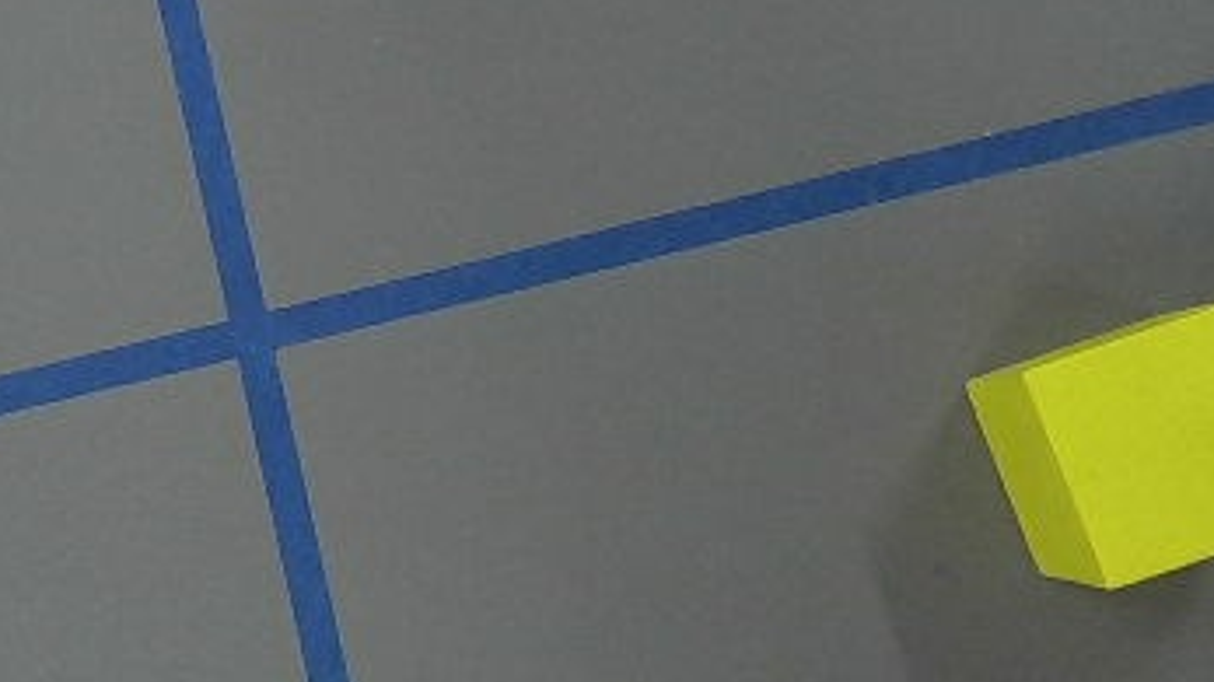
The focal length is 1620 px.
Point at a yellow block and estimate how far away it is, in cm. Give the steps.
Position in the image: (1149, 445)
Opposite edges: (1112, 332), (1189, 564)
Apparent size = sqrt((1189 - 1112)^2 + (564 - 332)^2) = 244 px
Physical size ≈ 5.1 cm
Depth = focal length * physical size / apparent size = 1620 * 5.1 / 244 = 33.9 cm
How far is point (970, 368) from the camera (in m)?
0.40
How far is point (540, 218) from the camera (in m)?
0.41
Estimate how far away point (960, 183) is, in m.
0.41
